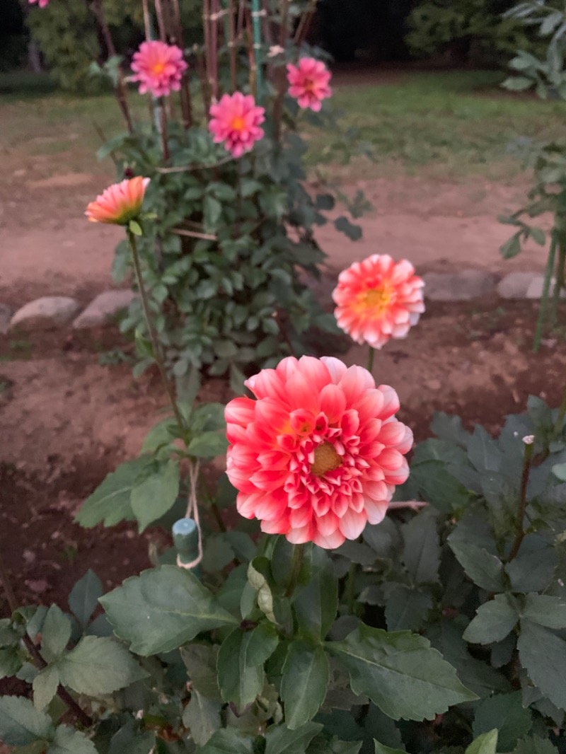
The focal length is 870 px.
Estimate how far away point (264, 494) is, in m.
0.517
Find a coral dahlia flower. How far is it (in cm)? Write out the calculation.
Position in the image: (316, 449)
Endpoints: (310, 357), (320, 546)
Span in pixels = sqrt((320 - 310)**2 + (546 - 357)**2) = 189 px
Actual span ~ 11.1 cm
Depth = focal length * actual span / span in pixels = 870 * 11.1 / 189 = 51.1 cm
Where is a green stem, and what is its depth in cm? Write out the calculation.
Position in the image: (154, 338)
Endpoints: (126, 230), (185, 443)
Span in pixels = sqrt((185 - 126)**2 + (443 - 230)**2) = 221 px
Actual span ~ 18.2 cm
Depth = focal length * actual span / span in pixels = 870 * 18.2 / 221 = 71.6 cm
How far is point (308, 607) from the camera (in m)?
0.581
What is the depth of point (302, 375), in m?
0.510
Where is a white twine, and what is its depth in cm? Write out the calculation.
Position in the image: (193, 513)
Endpoints: (192, 568), (195, 460)
Span in pixels = sqrt((195 - 192)**2 + (568 - 460)**2) = 108 px
Actual span ~ 9.4 cm
Depth = focal length * actual span / span in pixels = 870 * 9.4 / 108 = 75.7 cm
